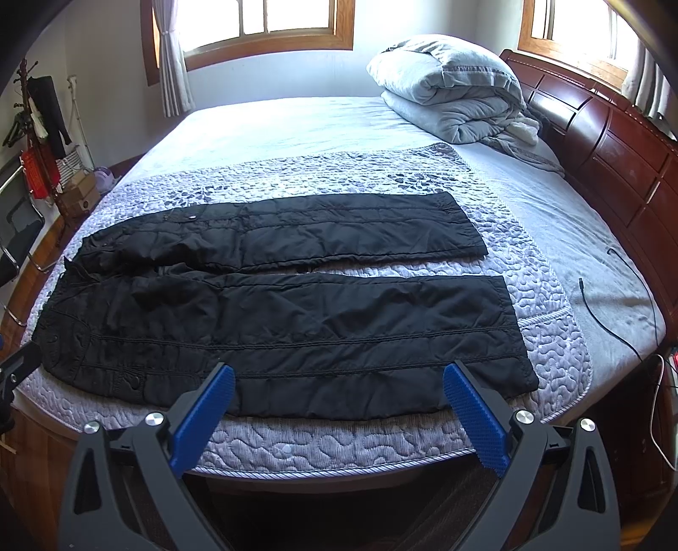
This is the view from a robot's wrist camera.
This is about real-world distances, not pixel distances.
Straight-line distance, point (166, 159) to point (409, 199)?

About 90.4 cm.

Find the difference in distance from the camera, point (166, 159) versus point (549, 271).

About 34.9 cm.

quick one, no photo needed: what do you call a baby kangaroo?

A joey

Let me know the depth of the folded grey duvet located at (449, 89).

About 73.3 cm.

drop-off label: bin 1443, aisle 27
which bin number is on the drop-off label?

Bin 1443

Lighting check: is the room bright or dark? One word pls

Bright

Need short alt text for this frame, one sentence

Black padded trousers laid flat on a quilted bed pad, with two blue-padded gripper fingers in the foreground.

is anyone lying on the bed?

No, there's nobody on the bed.

